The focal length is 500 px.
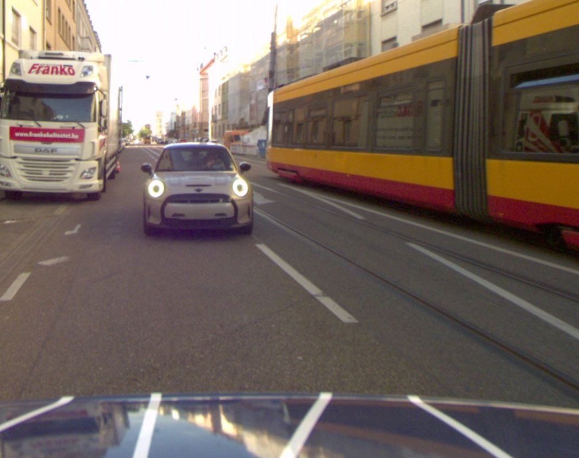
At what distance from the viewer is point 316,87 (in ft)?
46.8

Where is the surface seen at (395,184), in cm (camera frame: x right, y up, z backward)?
(187, 90, -1048)

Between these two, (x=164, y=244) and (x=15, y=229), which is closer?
(x=164, y=244)

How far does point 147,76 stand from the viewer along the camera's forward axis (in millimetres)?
31176

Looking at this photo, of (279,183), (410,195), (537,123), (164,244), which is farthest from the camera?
(279,183)

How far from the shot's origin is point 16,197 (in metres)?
11.0

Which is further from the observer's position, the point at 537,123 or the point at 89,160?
the point at 89,160

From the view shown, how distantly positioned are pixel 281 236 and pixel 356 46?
2583 centimetres

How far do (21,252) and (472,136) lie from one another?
6899 millimetres

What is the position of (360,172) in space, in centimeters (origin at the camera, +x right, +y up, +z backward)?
(140, 130, -1185)

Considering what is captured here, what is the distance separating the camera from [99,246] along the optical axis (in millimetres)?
7472

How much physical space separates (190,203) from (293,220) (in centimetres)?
332

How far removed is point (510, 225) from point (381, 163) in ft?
11.2

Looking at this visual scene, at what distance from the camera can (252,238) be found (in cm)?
806

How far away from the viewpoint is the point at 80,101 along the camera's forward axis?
34.3 ft

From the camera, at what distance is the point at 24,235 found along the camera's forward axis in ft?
26.0

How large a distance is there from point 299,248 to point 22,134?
682 centimetres

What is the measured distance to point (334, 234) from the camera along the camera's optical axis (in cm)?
896

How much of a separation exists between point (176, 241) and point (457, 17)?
842 inches

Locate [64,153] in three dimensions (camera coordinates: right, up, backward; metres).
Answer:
(-5.07, 1.61, -10.38)

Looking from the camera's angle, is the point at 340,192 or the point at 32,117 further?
the point at 340,192

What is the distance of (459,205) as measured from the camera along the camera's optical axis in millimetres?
8712

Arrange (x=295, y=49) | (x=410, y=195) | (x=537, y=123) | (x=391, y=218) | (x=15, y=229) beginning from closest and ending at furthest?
(x=537, y=123) < (x=15, y=229) < (x=410, y=195) < (x=391, y=218) < (x=295, y=49)
